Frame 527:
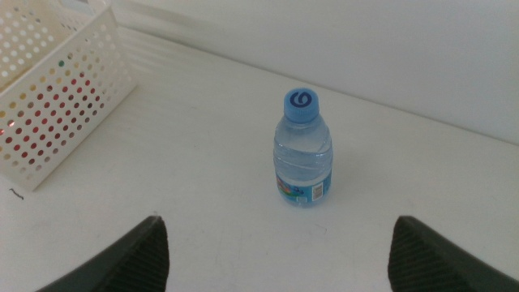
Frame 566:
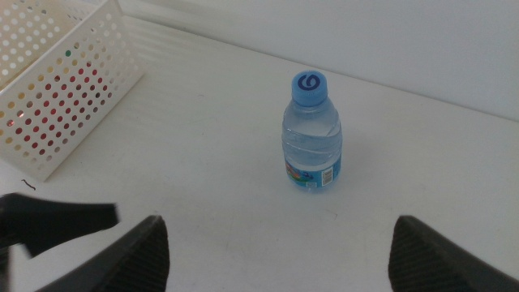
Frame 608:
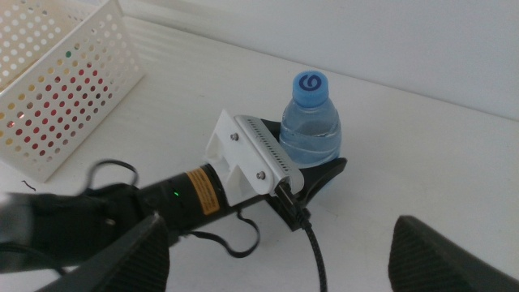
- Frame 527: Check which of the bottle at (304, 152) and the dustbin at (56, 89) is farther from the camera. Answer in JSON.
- {"estimate": "dustbin"}
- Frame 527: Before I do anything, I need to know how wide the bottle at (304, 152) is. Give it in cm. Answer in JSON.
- {"estimate_cm": 5.8}
